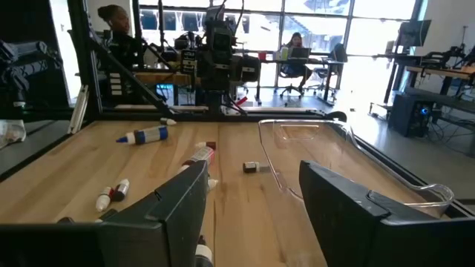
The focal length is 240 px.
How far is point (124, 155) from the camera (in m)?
0.522
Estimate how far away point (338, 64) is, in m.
4.475
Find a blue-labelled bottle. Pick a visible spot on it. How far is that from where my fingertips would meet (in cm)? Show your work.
Where the fingertips would meet: pixel (260, 174), depth ≈ 10.9 cm
Blue-labelled bottle: pixel (156, 133), depth ≈ 59.1 cm
Forward = object depth − fingertip depth = 59.1 − 10.9 = 48.2 cm
Right of the fingertips ≈ -20.7 cm
Down from the fingertips ≈ -1.7 cm
Total distance = √(forward² + right² + down²) = √(48.2² + (-20.7)² + (-1.7)²) = 52.5 cm
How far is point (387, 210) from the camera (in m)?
0.062
